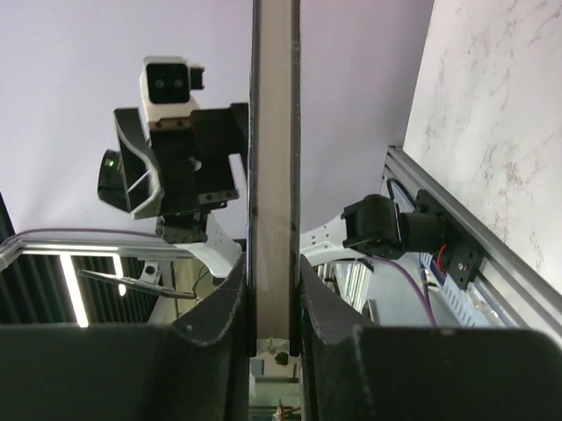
Prompt: Check which of the spot at (497, 121) and the spot at (421, 387) is farther from the camera. Tell me briefly.
Response: Farther: the spot at (497, 121)

Prompt: What's the distance to the spot at (166, 406) from the camera position? Tell me briefly.
Response: Close to 1.5 in.

Prompt: Answer this for the image: the spot at (501, 176) closer to the camera than the spot at (468, 106)? (yes/no)
Response: Yes

Prompt: Depth reading at the spot at (494, 42)? Tell me briefly.
Response: It's about 16.8 in away.

Prompt: The spot at (115, 292) is less than 66 in from camera, true? (yes/no)
Response: No

Prompt: Distance of the spot at (501, 176) relative to the spot at (166, 406)? Tell me briefly.
Response: My estimate is 18.4 in.

Prompt: Length of the straight line joining the spot at (421, 387) and the spot at (468, 106)? Tell me briefly.
Response: roughly 21.3 in

